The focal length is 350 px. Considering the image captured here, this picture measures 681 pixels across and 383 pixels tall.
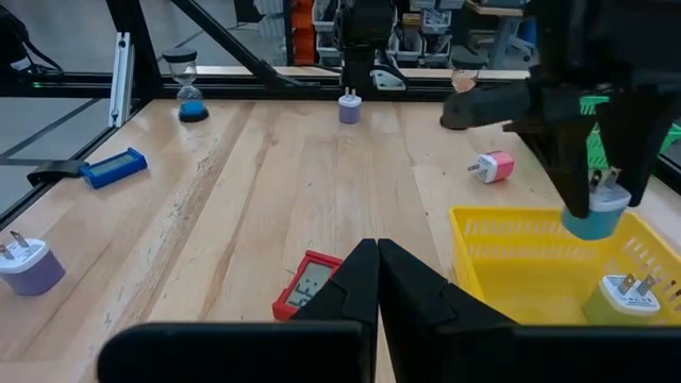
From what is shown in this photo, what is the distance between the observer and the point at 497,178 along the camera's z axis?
1.310 feet

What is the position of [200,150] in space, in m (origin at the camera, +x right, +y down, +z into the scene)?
(-0.190, -0.057, 0.457)

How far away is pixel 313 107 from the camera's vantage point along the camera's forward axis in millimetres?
577

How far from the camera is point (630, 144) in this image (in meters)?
0.22

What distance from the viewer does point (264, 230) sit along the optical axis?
0.34m

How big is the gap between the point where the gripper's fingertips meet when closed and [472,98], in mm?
127

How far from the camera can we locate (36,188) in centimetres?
38.2

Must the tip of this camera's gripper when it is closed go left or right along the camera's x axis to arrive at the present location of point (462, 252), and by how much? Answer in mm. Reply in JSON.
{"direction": "right", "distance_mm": 73}

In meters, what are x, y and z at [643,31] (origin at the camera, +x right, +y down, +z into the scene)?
(0.147, -0.079, 0.167)

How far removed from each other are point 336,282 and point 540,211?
0.842ft

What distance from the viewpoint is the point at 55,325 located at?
0.821 feet

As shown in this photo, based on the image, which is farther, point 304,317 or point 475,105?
point 475,105

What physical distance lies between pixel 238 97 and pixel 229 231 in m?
0.34

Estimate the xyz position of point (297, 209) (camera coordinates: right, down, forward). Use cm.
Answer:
(-4.8, 1.7, 36.3)

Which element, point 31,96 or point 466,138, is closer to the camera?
point 466,138

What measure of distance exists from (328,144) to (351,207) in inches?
5.56

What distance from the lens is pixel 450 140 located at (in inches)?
19.32

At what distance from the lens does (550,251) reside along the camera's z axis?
29.1cm

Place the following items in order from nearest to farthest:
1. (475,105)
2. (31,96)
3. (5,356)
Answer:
(475,105), (5,356), (31,96)

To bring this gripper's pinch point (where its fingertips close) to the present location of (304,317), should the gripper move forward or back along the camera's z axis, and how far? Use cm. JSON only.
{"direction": "back", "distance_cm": 5.0}

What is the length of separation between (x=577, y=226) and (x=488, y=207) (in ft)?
0.20

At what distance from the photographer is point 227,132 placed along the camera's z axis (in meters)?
0.50

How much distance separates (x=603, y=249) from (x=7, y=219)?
554 millimetres

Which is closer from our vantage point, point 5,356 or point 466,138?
point 5,356

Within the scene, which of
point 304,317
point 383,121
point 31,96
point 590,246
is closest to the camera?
point 304,317

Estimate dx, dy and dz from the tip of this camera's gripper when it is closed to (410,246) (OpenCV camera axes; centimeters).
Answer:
(5.2, 3.1, 21.4)
